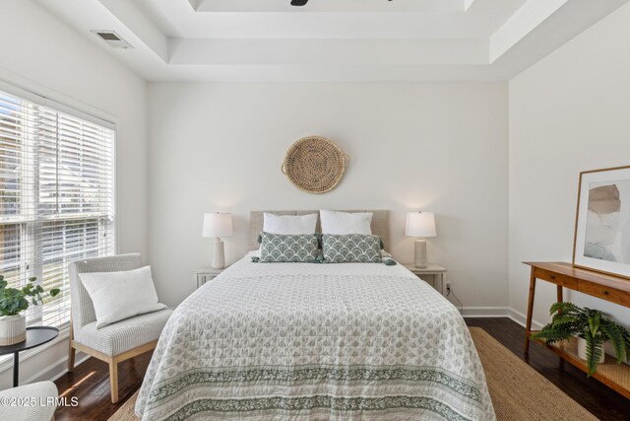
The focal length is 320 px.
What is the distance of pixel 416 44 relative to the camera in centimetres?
325

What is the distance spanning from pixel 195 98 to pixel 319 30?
1.62 meters

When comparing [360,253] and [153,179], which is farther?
[153,179]

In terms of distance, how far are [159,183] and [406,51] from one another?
10.1ft

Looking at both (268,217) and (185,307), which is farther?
(268,217)

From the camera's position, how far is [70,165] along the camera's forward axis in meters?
2.67

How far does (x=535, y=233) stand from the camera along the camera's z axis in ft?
10.9

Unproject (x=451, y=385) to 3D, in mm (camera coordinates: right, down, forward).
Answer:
(711, 908, 1651)

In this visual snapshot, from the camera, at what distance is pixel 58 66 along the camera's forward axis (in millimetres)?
2471

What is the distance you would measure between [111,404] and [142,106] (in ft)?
9.71

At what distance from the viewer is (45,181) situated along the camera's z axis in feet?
7.93

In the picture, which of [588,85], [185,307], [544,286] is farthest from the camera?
[544,286]

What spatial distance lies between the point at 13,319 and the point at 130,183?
1915 millimetres

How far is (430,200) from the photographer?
3.76 metres

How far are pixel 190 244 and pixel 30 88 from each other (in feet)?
6.70

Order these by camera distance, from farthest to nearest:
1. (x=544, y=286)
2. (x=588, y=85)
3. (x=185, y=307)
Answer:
(x=544, y=286) → (x=588, y=85) → (x=185, y=307)

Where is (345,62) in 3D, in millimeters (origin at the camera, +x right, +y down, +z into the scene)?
(308, -1513, 3246)

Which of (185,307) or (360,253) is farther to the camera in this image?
(360,253)

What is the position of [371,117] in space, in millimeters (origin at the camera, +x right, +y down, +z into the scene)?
(668, -1091, 3736)

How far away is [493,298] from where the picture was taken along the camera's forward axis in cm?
377

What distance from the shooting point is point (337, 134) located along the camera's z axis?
3.74 m

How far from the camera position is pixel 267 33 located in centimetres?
317

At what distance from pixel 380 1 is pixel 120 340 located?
346 cm
